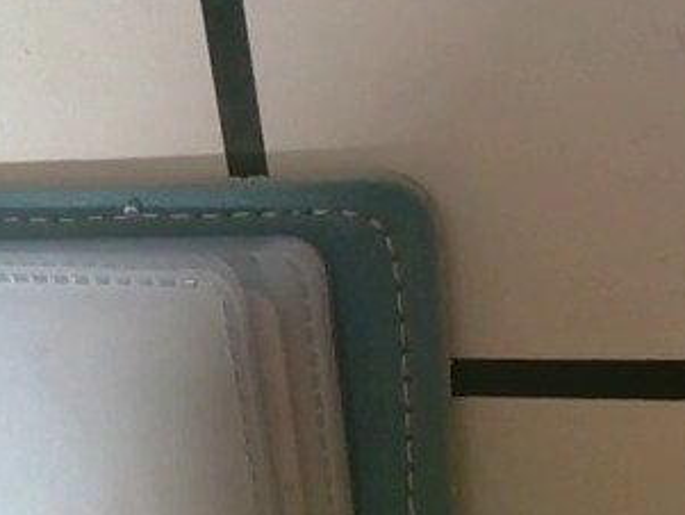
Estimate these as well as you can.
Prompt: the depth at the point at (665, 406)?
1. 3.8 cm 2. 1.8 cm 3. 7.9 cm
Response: 3

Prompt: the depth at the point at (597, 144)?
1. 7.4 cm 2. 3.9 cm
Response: 1

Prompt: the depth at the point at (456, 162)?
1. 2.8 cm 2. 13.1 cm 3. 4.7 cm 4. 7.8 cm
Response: 4

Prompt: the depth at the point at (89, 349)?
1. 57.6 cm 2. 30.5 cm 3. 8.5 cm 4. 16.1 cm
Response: 3

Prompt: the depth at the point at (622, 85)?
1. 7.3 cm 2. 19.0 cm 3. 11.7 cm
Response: 1

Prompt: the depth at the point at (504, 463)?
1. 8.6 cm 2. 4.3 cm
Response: 1

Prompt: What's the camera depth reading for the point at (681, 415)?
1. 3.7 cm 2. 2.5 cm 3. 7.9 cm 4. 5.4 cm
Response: 3

